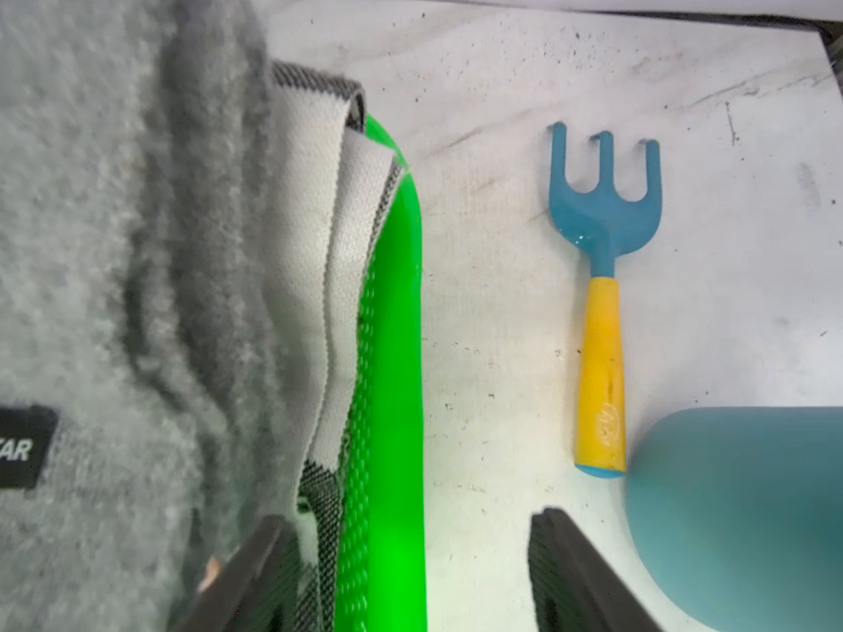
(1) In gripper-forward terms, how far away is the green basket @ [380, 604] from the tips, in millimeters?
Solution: 20 millimeters
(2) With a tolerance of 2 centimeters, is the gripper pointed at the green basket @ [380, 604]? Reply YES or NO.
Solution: NO
